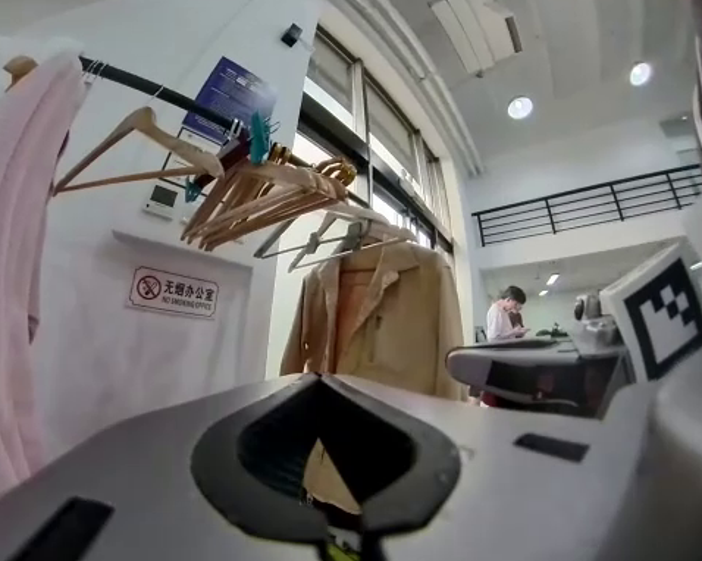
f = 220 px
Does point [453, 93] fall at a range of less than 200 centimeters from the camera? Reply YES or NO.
NO
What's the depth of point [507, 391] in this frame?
13.9 centimeters
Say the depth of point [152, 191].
42.2 centimeters
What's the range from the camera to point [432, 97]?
333.0 centimeters
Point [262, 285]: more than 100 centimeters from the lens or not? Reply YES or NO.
NO
